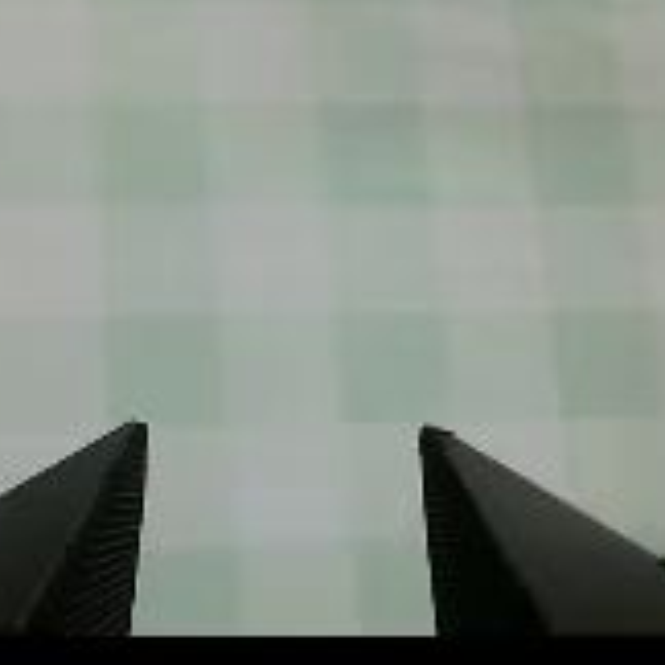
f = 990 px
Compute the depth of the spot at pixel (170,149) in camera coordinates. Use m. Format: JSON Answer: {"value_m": 0.335}
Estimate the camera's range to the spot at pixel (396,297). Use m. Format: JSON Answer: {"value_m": 0.341}
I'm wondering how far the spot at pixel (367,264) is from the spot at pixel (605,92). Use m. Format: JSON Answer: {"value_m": 0.113}
